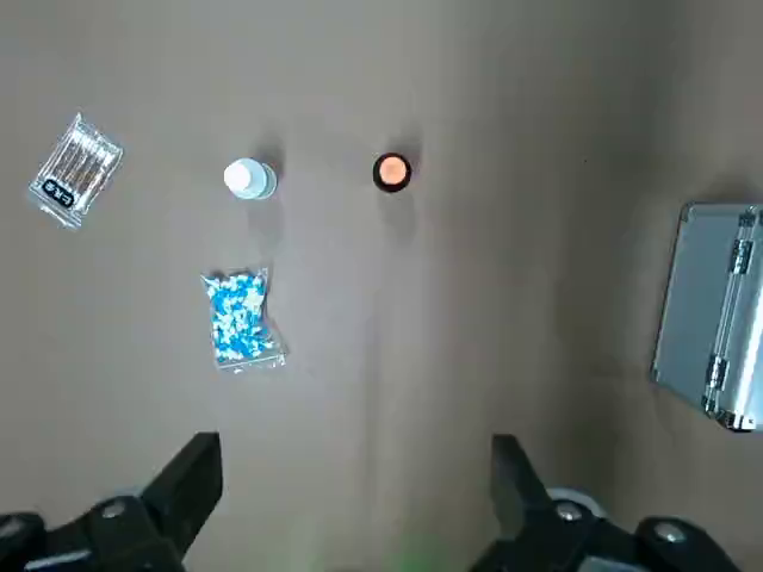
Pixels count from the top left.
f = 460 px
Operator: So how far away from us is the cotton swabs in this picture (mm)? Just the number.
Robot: 588
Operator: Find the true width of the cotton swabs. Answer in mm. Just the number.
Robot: 77
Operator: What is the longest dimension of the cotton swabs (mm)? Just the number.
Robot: 127
